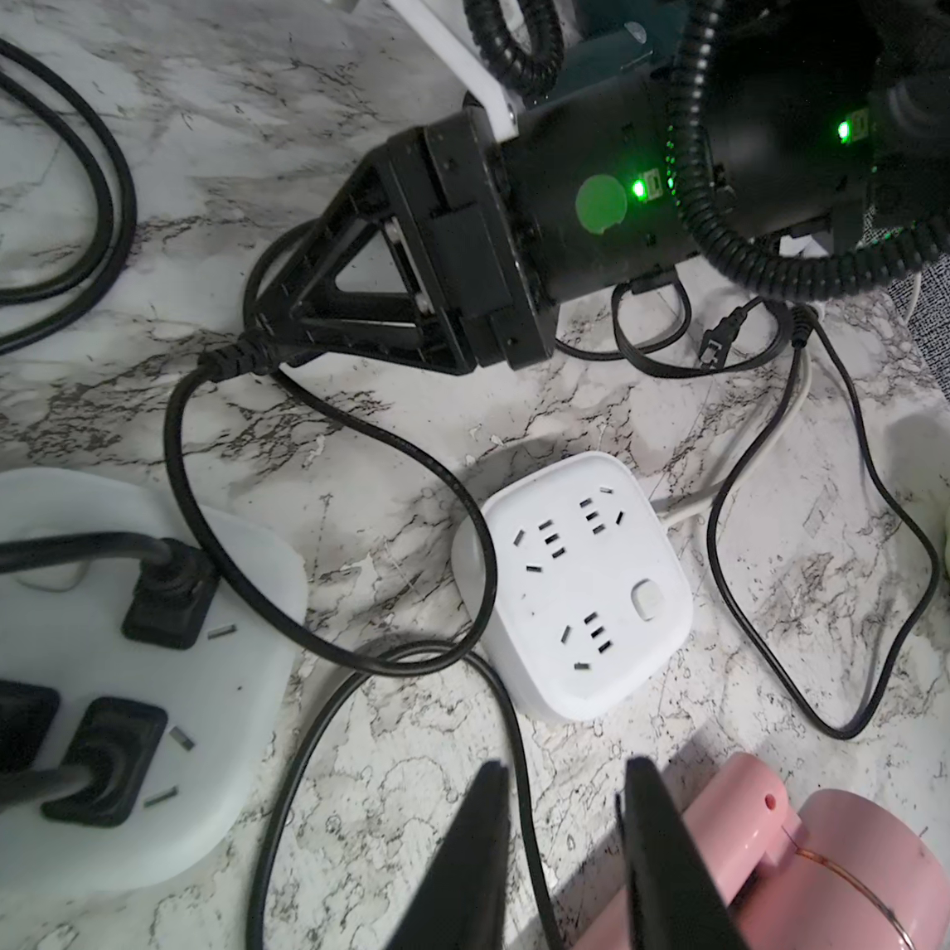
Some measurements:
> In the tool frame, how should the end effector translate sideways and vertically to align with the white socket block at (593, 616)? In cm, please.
right by 1.5 cm, then down by 6.8 cm
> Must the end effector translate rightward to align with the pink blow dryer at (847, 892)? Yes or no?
yes
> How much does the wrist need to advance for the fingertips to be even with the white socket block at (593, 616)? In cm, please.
~11.9 cm
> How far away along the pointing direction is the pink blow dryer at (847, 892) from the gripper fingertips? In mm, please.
~64 mm
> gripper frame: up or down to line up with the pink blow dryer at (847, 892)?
down
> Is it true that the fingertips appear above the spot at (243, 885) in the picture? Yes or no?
yes
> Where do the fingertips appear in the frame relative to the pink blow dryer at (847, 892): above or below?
above
